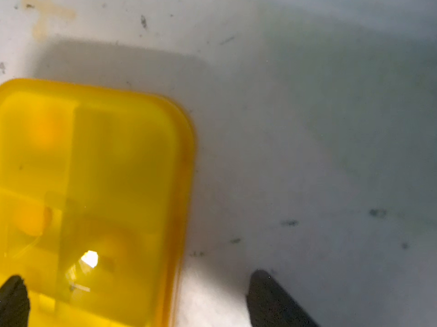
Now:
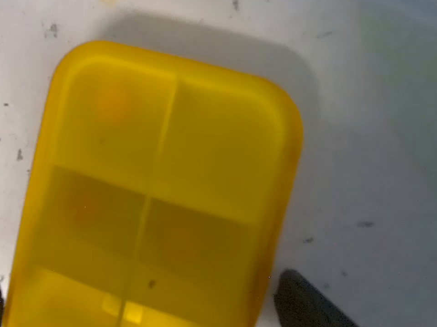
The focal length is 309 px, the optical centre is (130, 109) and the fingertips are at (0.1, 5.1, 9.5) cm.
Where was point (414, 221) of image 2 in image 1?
[338, 218]
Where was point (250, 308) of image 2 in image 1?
[164, 306]
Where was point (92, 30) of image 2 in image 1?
[30, 64]
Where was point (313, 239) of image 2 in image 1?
[241, 239]
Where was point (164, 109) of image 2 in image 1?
[71, 134]
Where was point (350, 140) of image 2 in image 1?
[263, 141]
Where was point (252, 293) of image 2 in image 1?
[165, 292]
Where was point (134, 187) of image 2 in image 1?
[55, 203]
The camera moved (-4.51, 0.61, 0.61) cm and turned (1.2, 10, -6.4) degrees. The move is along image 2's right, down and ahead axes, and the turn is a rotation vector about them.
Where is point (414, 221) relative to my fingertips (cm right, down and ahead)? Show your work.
In image 1: (338, 218)
Lens distortion: small
Corrected for the turn = (338, 218) rotated by (-1.2, -10, 6.4) degrees = (256, 233)
Shift in x = 256 - 414 = -158 px
Pixels from centre = 256 - 130 = 126 px
Depth = (focal length × move right - pixels from centre × move ahead) / shift = (309 × (-4.51) - 126 × 0.61) / (-158) = (-1393.59 - 76.86) / (-158) = -1470.45 / (-158) = 9.3 cm
Right of the camera ≈ 8.6 cm
Down from the camera ≈ 3.2 cm
Offset = (right, down, depth) - fingertips = (8.6, 3.2, 9.3) - (0.1, 5.1, 9.5) = (8.5, -1.9, -0.2) cm
Would the fingertips close on that exact spot? no
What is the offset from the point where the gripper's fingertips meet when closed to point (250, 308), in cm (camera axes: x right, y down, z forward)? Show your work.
In image 1: (164, 306)
Lens distortion: small
Corrected for the turn = (164, 306) rotated by (-1.2, -10, 6.4) degrees = (87, 315)
Shift in x = 87 - 250 = -163 px
Pixels from centre = 87 - 130 = -43 px
Depth = (focal length × move right - pixels from centre × move ahead) / shift = (309 × (-4.51) - (-43) × 0.61) / (-163) = (-1393.59 - (-26.23)) / (-163) = -1367.36 / (-163) = 8.4 cm
Right of the camera ≈ 3.2 cm
Down from the camera ≈ 5.0 cm
Offset = (right, down, depth) - fingertips = (3.2, 5.0, 8.4) - (0.1, 5.1, 9.5) = (3.1, -0.1, -1.1) cm
Would the fingertips close on that exact spot? maybe
